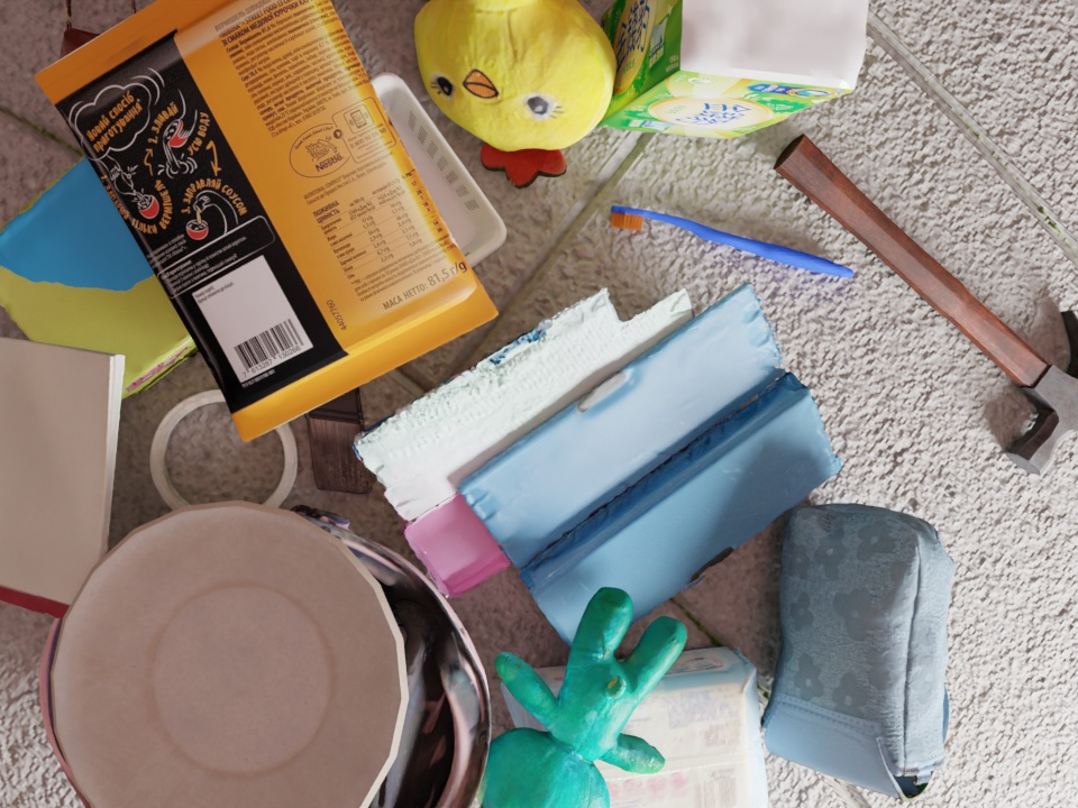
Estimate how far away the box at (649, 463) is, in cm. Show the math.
Edge pixels: (523, 584), (806, 386)
Actual span ≈ 22.7 cm
Span in pixels = sqrt((806 - 523)^2 + (584 - 386)^2) = 345 px
Focal length ≈ 1030 px
Distance = focal length * actual span / span in pixels = 1030 * 22.7 / 345 = 67.8 cm
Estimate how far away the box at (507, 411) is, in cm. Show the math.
Edge pixels: (384, 495), (692, 306)
Actual span ≈ 23.1 cm
Span in pixels = sqrt((692 - 384)^2 + (495 - 306)^2) = 361 px
Distance = focal length * actual span / span in pixels = 1030 * 23.1 / 361 = 65.9 cm
